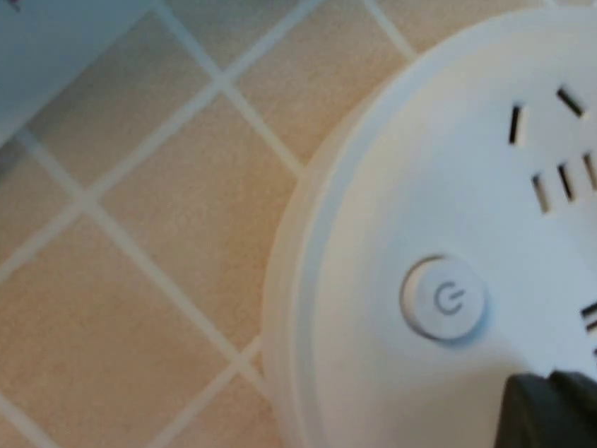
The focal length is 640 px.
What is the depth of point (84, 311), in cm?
13.1
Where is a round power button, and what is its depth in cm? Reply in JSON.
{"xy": [442, 297], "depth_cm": 11.8}
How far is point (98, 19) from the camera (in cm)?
13.0
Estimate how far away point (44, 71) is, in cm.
12.7
